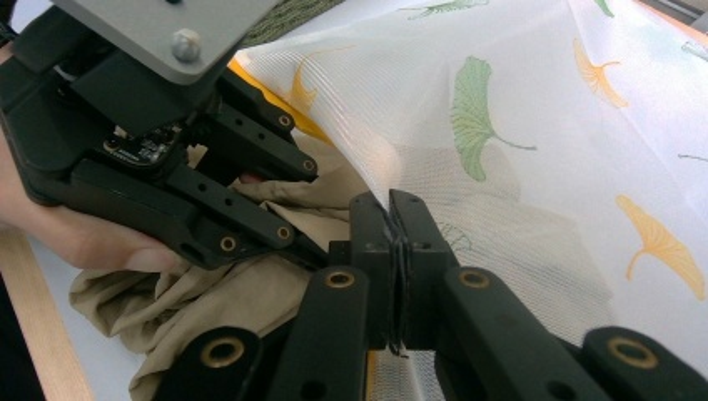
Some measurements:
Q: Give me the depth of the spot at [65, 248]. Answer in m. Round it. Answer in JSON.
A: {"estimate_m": 0.12}
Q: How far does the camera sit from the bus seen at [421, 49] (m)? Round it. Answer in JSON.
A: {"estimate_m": null}
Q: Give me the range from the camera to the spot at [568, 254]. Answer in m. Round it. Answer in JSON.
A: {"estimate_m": 0.23}
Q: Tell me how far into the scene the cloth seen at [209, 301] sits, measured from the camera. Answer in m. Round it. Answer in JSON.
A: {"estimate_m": 0.16}
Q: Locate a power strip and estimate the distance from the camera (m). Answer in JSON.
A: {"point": null, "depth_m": null}
